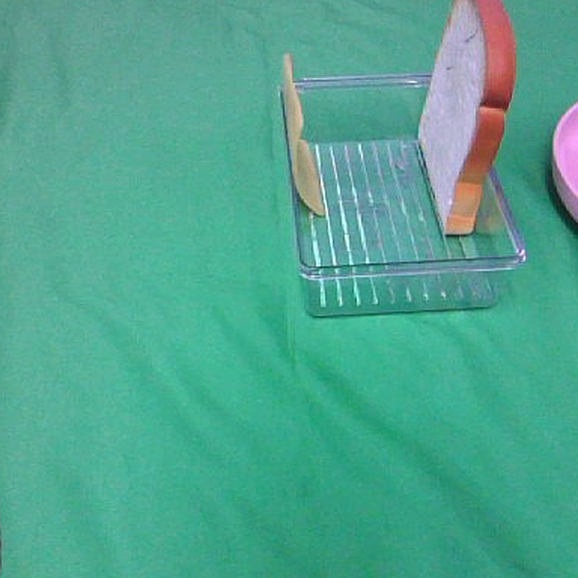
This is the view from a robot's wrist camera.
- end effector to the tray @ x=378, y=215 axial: 40.6 centimetres.
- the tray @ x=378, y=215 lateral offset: Right 6.5 centimetres.
